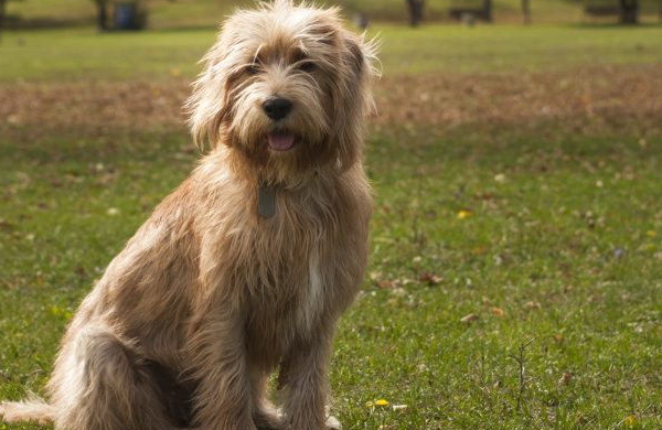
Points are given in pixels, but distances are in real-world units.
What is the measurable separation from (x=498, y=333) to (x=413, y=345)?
58cm

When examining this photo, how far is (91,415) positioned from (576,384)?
2595 mm

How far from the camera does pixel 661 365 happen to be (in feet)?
20.4

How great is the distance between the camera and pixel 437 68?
28.3 meters

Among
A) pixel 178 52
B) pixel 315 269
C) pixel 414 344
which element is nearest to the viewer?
pixel 315 269

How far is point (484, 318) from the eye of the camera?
7.20m

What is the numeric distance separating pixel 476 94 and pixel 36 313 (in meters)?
15.3

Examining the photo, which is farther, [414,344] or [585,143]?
[585,143]

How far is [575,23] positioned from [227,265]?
2443 inches

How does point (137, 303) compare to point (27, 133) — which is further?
point (27, 133)

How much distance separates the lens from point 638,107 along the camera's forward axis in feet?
61.3

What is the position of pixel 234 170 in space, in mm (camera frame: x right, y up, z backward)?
(-425, 197, -4808)

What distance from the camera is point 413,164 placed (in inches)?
520

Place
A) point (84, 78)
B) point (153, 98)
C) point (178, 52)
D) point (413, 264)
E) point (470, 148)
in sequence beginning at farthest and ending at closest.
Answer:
point (178, 52) > point (84, 78) > point (153, 98) > point (470, 148) > point (413, 264)

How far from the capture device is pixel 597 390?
19.2 feet

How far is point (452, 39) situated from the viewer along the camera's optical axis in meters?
45.0

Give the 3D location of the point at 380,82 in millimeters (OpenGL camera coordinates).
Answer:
(1123, 3044, -25049)

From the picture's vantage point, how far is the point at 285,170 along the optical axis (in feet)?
15.3

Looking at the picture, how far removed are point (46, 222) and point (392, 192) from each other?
3.51m

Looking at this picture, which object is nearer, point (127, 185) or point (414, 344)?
point (414, 344)

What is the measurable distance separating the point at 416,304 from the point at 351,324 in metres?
0.61

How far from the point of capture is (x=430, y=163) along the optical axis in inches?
521

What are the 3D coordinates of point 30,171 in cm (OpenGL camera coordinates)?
(-364, 53, -1319)
